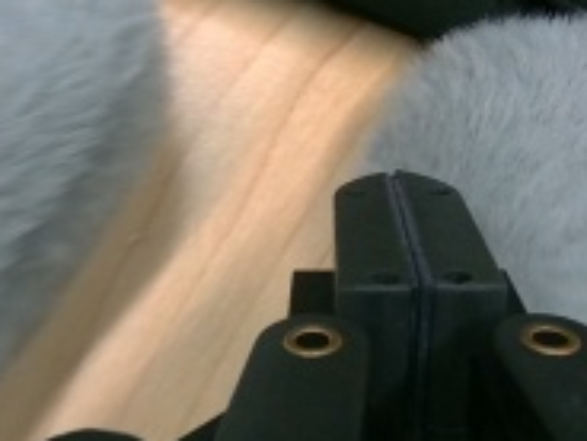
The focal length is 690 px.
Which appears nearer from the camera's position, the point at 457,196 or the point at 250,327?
the point at 457,196

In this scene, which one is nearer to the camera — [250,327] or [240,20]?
[250,327]

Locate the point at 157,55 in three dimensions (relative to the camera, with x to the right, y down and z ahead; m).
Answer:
(-0.023, -0.029, 0.125)

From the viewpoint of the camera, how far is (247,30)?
15.9 cm

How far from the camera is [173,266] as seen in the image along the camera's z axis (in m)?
0.135

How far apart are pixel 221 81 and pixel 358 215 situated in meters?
0.066

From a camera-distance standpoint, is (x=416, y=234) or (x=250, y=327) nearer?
(x=416, y=234)

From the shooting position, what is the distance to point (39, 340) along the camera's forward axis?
0.127 m

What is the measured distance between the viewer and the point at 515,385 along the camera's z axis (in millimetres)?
66

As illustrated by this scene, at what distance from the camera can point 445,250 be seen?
8.8 centimetres

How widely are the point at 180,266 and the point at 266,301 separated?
1.8 centimetres

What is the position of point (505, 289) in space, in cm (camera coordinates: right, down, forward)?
(2.5, 0.8, 8.0)

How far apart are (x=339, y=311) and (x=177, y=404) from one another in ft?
0.179

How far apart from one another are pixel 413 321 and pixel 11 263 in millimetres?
63

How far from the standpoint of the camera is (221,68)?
0.507 ft

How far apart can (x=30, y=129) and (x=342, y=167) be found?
63mm

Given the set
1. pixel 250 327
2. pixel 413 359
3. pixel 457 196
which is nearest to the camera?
pixel 413 359

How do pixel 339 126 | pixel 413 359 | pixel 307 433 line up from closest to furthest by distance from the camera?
1. pixel 307 433
2. pixel 413 359
3. pixel 339 126

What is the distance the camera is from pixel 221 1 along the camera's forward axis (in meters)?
0.162

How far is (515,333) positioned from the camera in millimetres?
74

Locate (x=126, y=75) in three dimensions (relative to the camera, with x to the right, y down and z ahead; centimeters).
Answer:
(-2.7, -2.4, 11.8)

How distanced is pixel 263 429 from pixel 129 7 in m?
0.088

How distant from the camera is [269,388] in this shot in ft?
0.223
